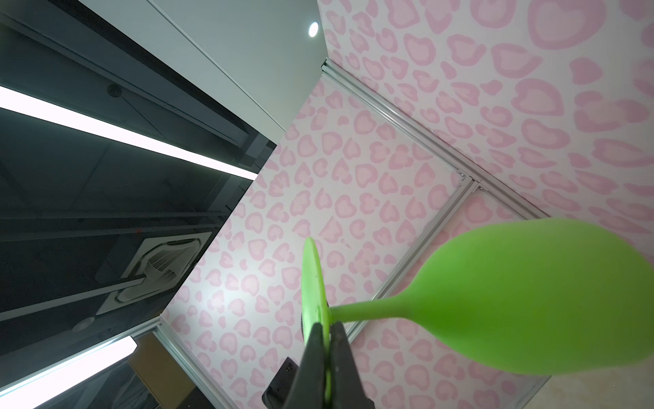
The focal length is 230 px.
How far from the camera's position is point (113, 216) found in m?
2.003

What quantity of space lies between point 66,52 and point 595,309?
2.290m

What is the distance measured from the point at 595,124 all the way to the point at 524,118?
9.1 cm

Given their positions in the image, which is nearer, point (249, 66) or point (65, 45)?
point (65, 45)

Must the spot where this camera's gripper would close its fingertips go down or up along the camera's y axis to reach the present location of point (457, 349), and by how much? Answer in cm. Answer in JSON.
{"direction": "down", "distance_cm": 2.1}

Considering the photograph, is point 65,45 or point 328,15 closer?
point 328,15

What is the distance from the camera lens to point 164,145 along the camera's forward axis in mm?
1685

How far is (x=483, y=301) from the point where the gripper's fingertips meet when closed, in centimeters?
7.6

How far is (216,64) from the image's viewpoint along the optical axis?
164.2cm

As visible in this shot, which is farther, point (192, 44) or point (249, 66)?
point (249, 66)

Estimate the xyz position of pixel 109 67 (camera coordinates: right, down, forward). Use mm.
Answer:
(-1480, -891, 1568)

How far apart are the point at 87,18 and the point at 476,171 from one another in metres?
2.223

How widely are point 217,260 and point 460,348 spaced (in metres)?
0.853

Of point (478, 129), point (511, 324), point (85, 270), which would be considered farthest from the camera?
point (85, 270)

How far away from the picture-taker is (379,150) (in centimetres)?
71.7

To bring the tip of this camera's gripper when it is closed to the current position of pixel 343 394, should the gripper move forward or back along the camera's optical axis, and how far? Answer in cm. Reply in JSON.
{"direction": "back", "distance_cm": 3.4}

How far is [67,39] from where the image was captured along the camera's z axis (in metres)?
1.348

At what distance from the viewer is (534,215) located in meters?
0.598

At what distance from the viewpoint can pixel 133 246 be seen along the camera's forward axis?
7.382 feet

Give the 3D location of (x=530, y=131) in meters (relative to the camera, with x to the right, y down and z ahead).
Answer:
(0.373, -0.126, 0.415)

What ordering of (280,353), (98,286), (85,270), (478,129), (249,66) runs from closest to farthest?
1. (478,129)
2. (280,353)
3. (249,66)
4. (98,286)
5. (85,270)

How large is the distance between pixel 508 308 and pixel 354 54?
0.668m

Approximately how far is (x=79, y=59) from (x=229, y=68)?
87.2 cm

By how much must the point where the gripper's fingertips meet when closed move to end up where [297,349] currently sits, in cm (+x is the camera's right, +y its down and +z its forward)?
(-8.8, 39.1, 65.6)

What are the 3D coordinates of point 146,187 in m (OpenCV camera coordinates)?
(-2.133, -0.209, 2.740)

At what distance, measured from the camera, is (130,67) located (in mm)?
1665

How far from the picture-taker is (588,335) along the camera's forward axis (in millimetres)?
95
